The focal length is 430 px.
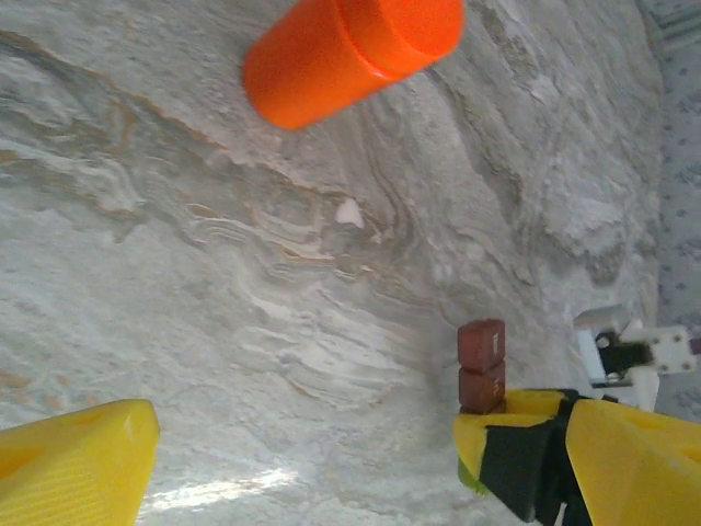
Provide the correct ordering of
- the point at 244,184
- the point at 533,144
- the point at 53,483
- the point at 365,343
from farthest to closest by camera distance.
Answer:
the point at 533,144
the point at 365,343
the point at 244,184
the point at 53,483

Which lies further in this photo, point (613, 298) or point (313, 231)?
point (613, 298)

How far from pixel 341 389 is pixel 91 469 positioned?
20.7cm

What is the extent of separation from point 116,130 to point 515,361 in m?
0.358

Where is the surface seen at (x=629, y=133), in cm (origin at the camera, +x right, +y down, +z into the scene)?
(36.9, -17.6, 57.4)

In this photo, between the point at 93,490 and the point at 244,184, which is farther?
the point at 244,184

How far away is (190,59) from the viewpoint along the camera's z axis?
214 millimetres

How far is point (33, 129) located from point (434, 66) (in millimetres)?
266

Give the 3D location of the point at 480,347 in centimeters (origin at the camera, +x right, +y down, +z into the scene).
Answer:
(8.1, 5.4, 27.8)

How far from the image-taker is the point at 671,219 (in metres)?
0.681

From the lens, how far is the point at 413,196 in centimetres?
31.3

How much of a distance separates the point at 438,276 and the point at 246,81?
7.52 inches

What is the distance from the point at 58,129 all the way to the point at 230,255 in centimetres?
9.2

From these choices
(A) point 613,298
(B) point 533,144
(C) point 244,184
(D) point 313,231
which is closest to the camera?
(C) point 244,184

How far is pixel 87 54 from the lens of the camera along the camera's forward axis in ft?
0.613

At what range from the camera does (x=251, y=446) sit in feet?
0.764

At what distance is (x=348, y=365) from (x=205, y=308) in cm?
10.1

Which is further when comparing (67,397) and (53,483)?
(67,397)

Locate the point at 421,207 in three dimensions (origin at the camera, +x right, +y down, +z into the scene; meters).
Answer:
(0.048, -0.041, 0.318)

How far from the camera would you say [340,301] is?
271 mm

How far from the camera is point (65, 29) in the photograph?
18.2cm

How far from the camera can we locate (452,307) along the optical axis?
340 millimetres

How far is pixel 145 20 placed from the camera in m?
0.202
